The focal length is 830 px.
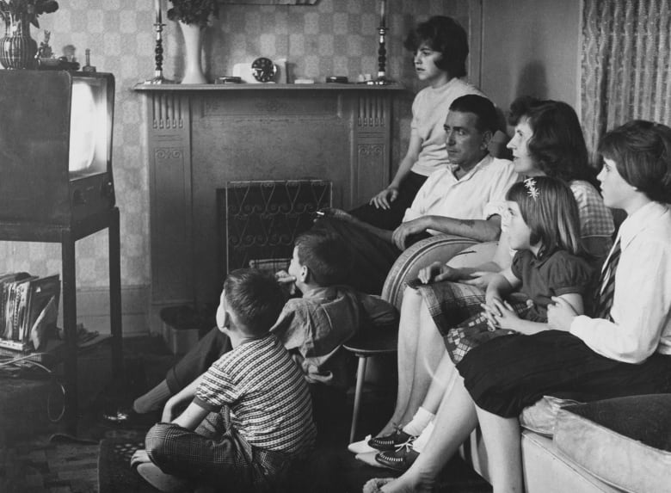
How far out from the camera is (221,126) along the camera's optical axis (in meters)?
4.45

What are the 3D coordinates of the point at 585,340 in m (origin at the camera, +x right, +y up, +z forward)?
(0.64, -0.24, 2.13)

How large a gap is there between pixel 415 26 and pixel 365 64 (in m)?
0.37

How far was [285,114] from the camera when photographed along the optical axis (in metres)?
4.53

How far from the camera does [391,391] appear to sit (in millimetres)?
3256

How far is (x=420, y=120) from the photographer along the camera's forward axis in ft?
13.6

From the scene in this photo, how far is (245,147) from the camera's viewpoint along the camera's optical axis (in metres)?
4.50

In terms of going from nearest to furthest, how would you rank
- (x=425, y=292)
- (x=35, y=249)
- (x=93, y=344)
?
(x=425, y=292) → (x=93, y=344) → (x=35, y=249)

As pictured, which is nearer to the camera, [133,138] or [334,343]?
[334,343]

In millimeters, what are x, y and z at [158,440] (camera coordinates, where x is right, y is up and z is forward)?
(-491, -537, 2309)

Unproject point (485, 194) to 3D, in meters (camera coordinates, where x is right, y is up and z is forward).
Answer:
(0.60, 0.21, 3.33)

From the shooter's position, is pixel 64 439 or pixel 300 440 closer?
pixel 300 440

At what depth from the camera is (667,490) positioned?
63.3 inches

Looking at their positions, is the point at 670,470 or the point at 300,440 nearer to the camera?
the point at 670,470

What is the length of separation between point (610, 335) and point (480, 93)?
80.7 inches

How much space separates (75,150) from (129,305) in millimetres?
1535

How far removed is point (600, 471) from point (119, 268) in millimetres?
2392

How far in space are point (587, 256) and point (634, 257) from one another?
1.38 feet

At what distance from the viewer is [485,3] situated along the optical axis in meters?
4.66

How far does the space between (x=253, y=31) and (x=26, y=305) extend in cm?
199

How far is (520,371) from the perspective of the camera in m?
2.12

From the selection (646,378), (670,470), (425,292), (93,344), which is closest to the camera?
(670,470)

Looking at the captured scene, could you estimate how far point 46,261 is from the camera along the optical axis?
4.38 m
